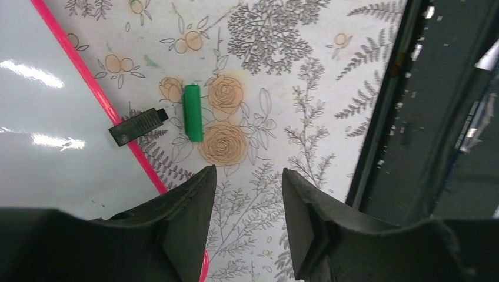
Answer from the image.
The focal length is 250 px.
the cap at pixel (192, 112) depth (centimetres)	18
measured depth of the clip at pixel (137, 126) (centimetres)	16
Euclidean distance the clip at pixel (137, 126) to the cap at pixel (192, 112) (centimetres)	4
